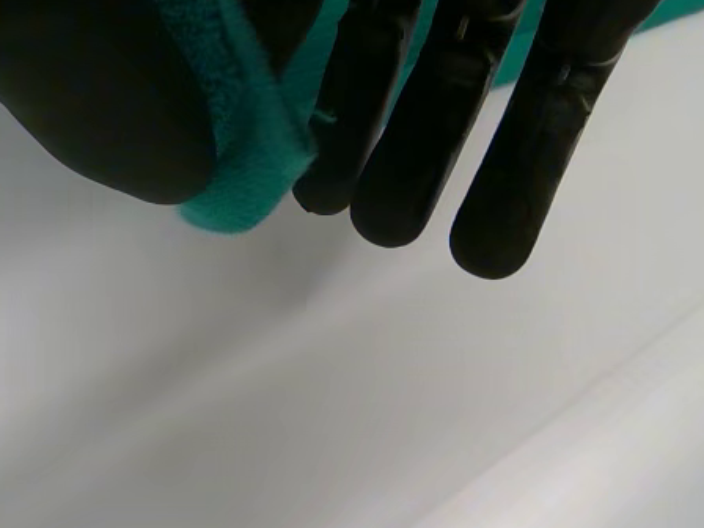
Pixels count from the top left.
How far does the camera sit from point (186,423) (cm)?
That's 22.6 cm.
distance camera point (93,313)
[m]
Looks like 0.212 m.
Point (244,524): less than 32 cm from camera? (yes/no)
Yes
